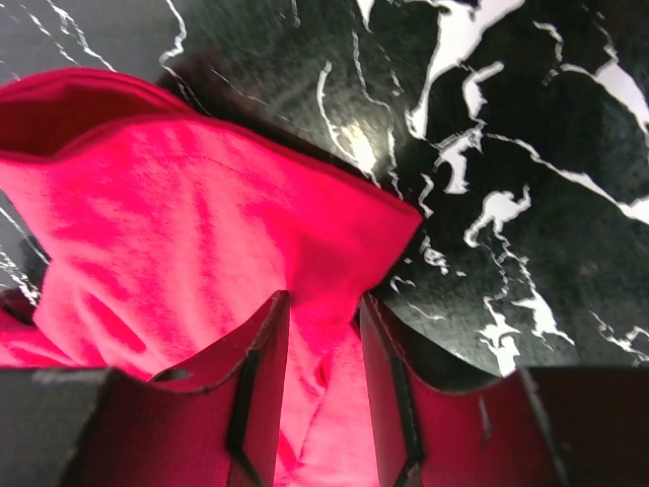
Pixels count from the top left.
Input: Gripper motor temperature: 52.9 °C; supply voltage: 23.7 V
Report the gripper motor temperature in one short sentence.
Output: The gripper motor temperature is 52.9 °C.
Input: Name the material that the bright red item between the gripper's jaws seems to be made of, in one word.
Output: Fabric
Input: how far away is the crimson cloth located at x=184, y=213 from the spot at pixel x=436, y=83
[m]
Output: 0.10 m.
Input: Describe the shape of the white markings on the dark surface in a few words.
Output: Irregular, jagged, branching veins
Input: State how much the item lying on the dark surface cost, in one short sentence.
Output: I can't tell its cost from the photo.
